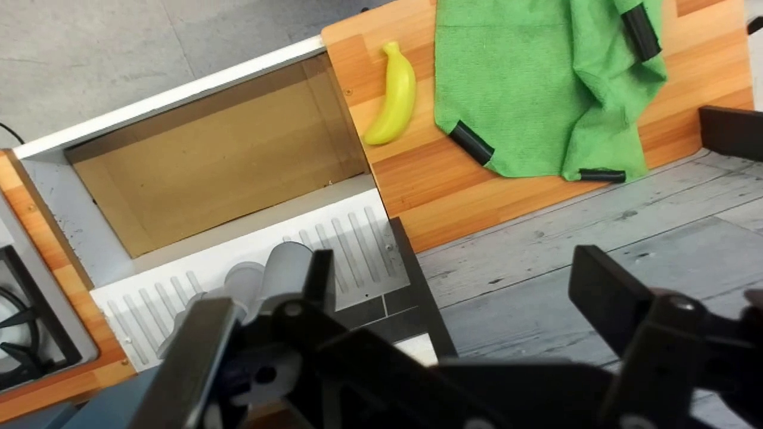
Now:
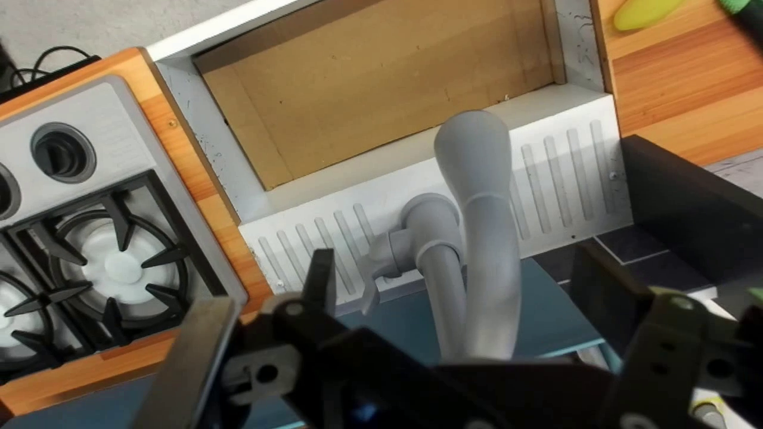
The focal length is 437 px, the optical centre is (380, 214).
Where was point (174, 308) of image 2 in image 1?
[26, 363]
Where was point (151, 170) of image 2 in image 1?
[9, 246]
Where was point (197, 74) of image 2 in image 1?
[67, 164]
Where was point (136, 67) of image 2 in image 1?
[2, 164]
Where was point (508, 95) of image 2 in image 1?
[331, 180]
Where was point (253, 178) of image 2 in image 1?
[119, 248]
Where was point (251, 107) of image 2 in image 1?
[116, 190]
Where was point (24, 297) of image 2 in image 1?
out of view
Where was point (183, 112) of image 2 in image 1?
[43, 198]
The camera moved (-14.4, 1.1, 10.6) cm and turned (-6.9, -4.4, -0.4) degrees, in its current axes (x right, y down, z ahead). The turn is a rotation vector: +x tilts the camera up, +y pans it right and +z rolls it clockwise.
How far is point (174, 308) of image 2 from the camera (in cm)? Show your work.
Same point in image 1: (26, 363)
Lens distortion: small
Corrected for the turn = (26, 363) rotated by (6.9, 4.4, 0.4) degrees = (87, 298)
Disparity in x = 87 - 174 = -87 px
Pixels from centre = 87 - 380 = -293 px
Depth = (focal length * move right - pixels from centre * move ahead) / disparity = (437 * (-14.4) - (-293) * 10.6) / (-87) = (-6292.8 - (-3105.8)) / (-87) = -3187 / (-87) = 36.6 cm
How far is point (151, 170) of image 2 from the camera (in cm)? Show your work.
Same point in image 1: (9, 246)
Lens distortion: small
Corrected for the turn = (9, 246) rotated by (6.9, 4.4, 0.4) degrees = (64, 191)
Disparity in x = 64 - 151 = -87 px
Pixels from centre = 64 - 380 = -316 px
Depth = (focal length * move right - pixels from centre * move ahead) / disparity = (437 * (-14.4) - (-316) * 10.6) / (-87) = (-6292.8 - (-3349.6)) / (-87) = -2943.2 / (-87) = 33.8 cm
